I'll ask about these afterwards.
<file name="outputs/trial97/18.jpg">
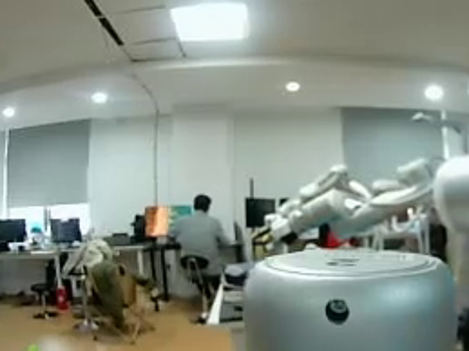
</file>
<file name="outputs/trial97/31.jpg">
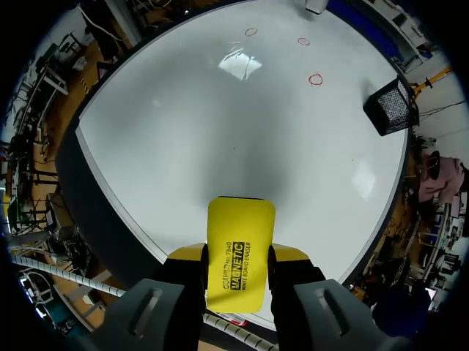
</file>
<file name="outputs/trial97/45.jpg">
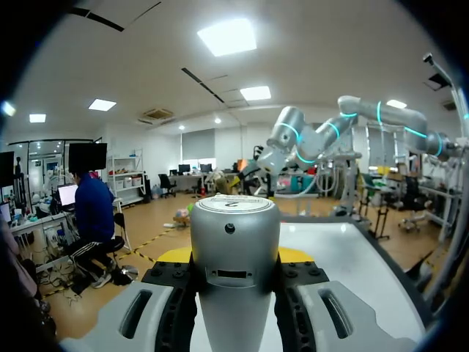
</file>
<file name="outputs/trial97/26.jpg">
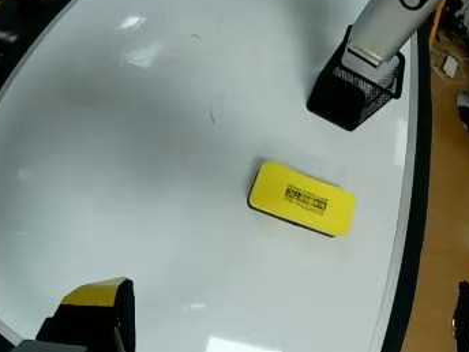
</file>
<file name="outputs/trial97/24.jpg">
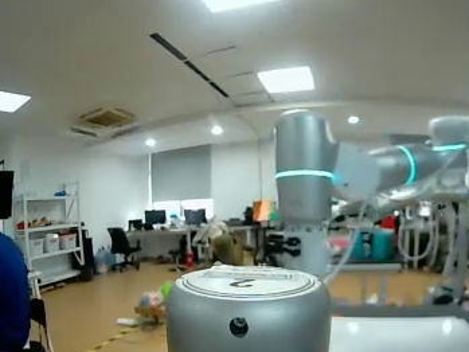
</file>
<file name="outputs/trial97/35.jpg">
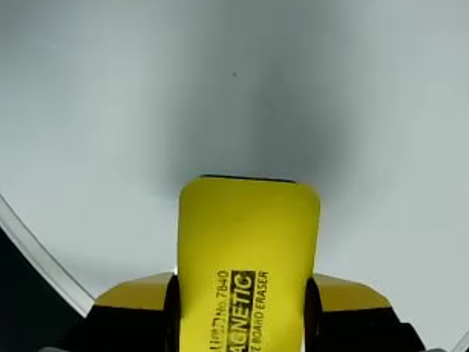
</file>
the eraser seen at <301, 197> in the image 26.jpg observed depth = 29 cm
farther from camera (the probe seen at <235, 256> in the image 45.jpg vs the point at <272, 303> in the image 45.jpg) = the point at <272, 303> in the image 45.jpg
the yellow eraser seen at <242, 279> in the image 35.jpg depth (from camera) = 10 cm
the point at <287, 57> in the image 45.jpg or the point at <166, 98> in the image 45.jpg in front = the point at <287, 57> in the image 45.jpg
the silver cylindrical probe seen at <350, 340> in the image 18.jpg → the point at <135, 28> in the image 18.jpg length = 340 cm
